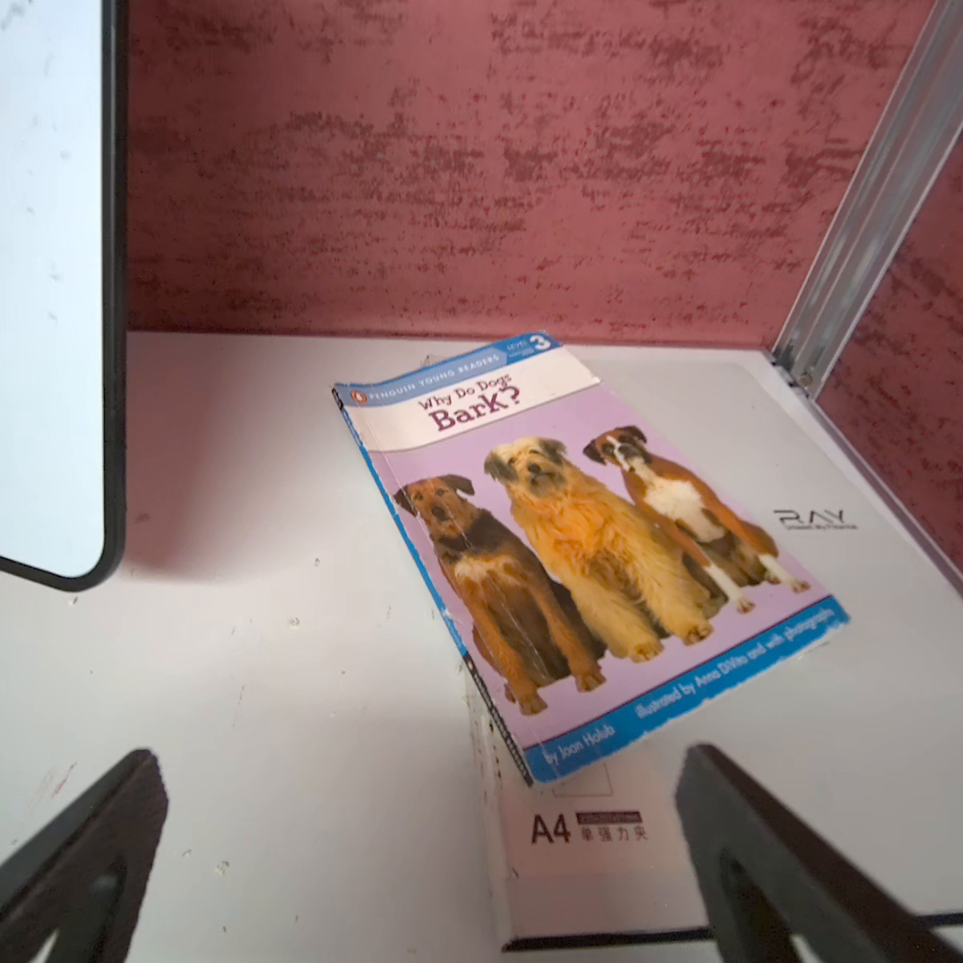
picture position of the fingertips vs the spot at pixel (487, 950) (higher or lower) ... higher
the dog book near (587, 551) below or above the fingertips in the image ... above
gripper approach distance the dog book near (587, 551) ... 0.142 m
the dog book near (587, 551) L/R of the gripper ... right
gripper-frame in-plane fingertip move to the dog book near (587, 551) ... right: 0.077 m, down: 0.052 m
